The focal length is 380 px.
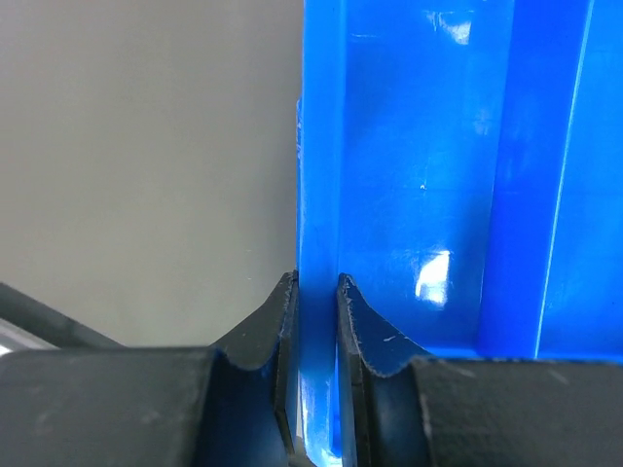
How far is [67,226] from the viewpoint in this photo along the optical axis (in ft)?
0.701

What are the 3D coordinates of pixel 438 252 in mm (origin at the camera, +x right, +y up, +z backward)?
(64, -10, -200)

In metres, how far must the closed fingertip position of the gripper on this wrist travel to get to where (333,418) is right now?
0.049

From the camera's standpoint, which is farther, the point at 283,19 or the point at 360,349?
the point at 283,19

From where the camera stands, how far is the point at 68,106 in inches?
7.87

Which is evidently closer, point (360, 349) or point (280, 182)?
point (360, 349)

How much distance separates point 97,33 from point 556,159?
233mm

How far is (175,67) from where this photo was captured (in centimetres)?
19.3

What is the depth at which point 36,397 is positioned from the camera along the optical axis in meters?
0.031

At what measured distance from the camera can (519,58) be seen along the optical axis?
17.4 centimetres

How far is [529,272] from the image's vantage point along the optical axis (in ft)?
0.604

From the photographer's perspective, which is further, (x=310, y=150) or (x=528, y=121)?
(x=528, y=121)

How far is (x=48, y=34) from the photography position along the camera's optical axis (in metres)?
0.193

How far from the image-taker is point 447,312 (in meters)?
0.206

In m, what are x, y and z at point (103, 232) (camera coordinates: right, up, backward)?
(-0.120, 0.001, -0.213)

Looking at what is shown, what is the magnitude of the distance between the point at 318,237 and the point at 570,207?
147 mm

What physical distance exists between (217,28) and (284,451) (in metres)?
0.189

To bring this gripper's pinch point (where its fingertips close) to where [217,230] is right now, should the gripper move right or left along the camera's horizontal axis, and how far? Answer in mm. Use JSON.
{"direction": "left", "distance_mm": 56}

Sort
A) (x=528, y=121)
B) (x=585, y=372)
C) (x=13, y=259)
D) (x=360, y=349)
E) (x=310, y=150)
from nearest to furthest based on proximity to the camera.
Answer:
(x=585, y=372) < (x=360, y=349) < (x=310, y=150) < (x=528, y=121) < (x=13, y=259)

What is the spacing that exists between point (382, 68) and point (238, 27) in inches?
2.94

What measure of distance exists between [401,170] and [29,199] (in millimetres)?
206

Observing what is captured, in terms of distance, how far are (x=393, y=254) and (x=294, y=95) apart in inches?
3.81

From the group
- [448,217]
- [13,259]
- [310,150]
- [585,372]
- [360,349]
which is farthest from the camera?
[13,259]

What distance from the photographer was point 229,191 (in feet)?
0.674

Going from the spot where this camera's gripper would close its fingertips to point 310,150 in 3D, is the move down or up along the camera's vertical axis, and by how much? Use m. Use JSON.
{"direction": "up", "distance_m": 0.045}

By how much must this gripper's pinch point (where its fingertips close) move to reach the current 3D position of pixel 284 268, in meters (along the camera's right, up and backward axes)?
(-0.019, 0.000, -0.064)

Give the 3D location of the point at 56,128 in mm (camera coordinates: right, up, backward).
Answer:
(-140, 57, -203)
